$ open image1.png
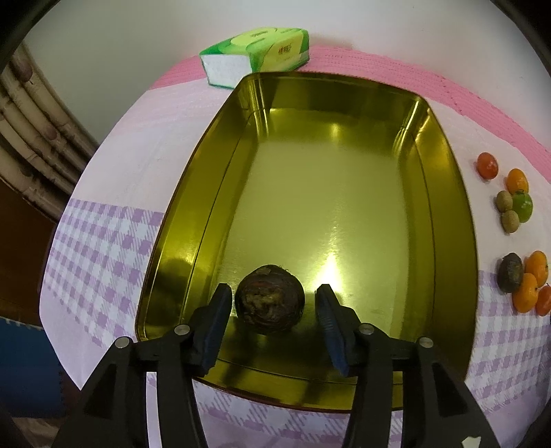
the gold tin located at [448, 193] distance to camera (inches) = 4.4
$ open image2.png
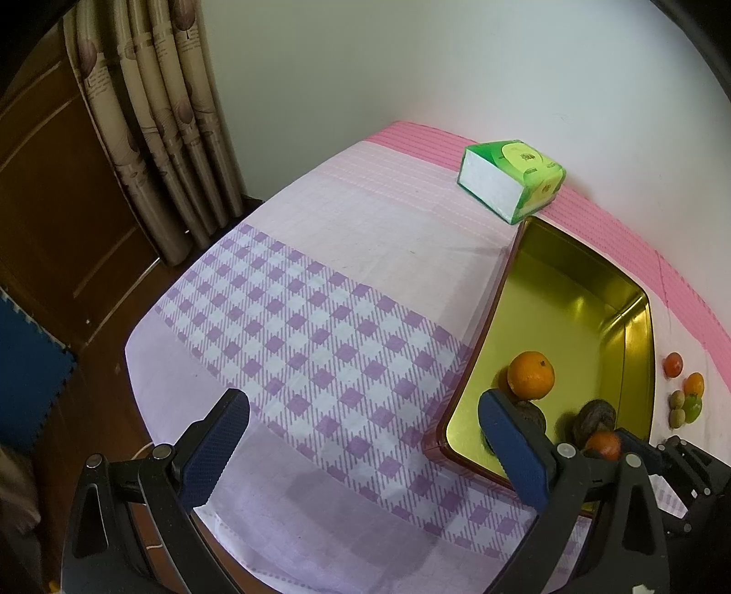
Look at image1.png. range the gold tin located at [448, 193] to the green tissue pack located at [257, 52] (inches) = 9.3
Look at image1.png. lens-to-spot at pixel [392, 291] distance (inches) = 4.9
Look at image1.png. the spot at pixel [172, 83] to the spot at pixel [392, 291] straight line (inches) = 17.3
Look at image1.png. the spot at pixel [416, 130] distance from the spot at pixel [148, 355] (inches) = 10.4
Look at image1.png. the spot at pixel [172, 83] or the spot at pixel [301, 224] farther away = spot at pixel [172, 83]
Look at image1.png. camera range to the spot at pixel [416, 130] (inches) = 6.2
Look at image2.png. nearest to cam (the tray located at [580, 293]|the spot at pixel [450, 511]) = spot at pixel [450, 511]
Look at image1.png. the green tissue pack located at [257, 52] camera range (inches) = 6.9
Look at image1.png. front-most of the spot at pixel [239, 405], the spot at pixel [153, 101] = spot at pixel [239, 405]
